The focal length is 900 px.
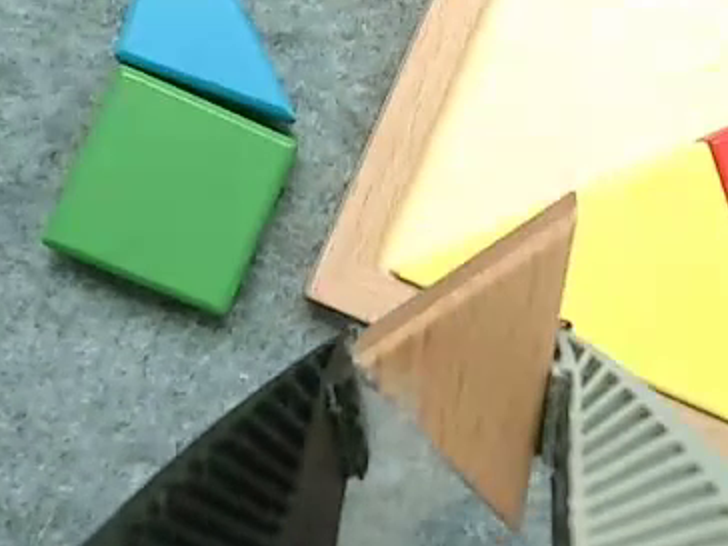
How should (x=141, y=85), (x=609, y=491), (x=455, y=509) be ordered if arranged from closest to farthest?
(x=609, y=491), (x=141, y=85), (x=455, y=509)

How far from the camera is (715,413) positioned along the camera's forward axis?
18.1 centimetres

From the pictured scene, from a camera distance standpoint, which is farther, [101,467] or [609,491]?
[101,467]

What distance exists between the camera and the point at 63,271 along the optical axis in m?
0.17

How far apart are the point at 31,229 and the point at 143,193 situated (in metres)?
0.02

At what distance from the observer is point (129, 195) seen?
16.5cm

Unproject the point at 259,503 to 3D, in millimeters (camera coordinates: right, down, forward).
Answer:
(-11, 25, 100)

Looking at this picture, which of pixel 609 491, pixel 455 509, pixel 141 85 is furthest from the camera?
pixel 455 509

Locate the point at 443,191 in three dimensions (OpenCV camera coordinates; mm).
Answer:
(16, -16, 177)

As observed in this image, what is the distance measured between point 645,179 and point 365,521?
0.290ft

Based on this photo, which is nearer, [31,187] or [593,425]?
[593,425]

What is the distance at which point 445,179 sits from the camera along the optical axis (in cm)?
17.7

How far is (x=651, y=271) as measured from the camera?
0.580 ft

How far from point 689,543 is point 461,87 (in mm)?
110

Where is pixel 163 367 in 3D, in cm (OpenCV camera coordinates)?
(-3.8, 1.8, 17.7)

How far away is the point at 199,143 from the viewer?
16.5 cm

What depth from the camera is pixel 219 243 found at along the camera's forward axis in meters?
0.17

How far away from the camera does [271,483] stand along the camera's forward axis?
4.05 inches

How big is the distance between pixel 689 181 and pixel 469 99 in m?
0.05

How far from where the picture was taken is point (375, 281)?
171 mm

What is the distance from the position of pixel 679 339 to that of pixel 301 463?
0.331 feet

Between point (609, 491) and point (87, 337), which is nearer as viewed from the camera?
point (609, 491)

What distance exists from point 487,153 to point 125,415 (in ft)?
0.28
